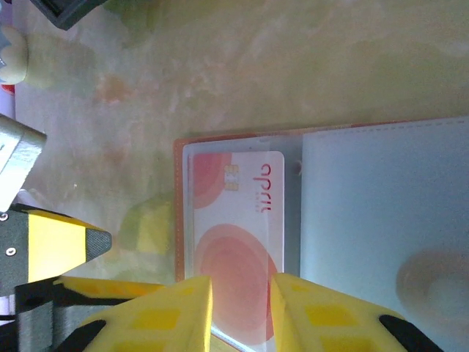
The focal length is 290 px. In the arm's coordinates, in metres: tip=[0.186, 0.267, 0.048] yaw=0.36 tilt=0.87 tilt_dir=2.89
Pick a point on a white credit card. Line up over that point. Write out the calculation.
White credit card: pixel (238, 220)
Spot straight below the gripper: (285, 270)
Gap right in the picture ≈ -0.023 m
Gap up in the picture ≈ 0.018 m
Picture right, in the arm's axes = (cos(yaw), sin(yaw)) = (cos(0.36), sin(0.36)) = (0.936, 0.352)
Picture up, in the arm's axes = (-sin(yaw), cos(yaw)) = (-0.352, 0.936)
Move = gap right × picture right + gap up × picture up = -0.023 × (0.936, 0.352) + 0.018 × (-0.352, 0.936) = (-0.028, 0.009) m
Target = tip + move = (0.186, 0.267) + (-0.028, 0.009) = (0.158, 0.276) m
Distance to move = √((-0.028)² + 0.009²) = 0.029 m
Lined up to begin with (within 0.02 m)? 0.029 ≥ 0.02, so no
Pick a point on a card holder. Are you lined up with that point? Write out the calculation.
Card holder: pixel (381, 205)
Spot straight below the gripper: (285, 270)
Gap right in the picture ≈ 0.035 m
Gap up in the picture ≈ 0.027 m
Picture right, in the arm's axes = (cos(yaw), sin(yaw)) = (cos(0.36), sin(0.36)) = (0.936, 0.352)
Picture up, in the arm's axes = (-sin(yaw), cos(yaw)) = (-0.352, 0.936)
Move = gap right × picture right + gap up × picture up = 0.035 × (0.936, 0.352) + 0.027 × (-0.352, 0.936) = (0.023, 0.038) m
Target = tip + move = (0.186, 0.267) + (0.023, 0.038) = (0.209, 0.305) m
Distance to move = √(0.023² + 0.038²) = 0.044 m
Lined up (within 0.02 m)? 0.044 ≥ 0.02, so no
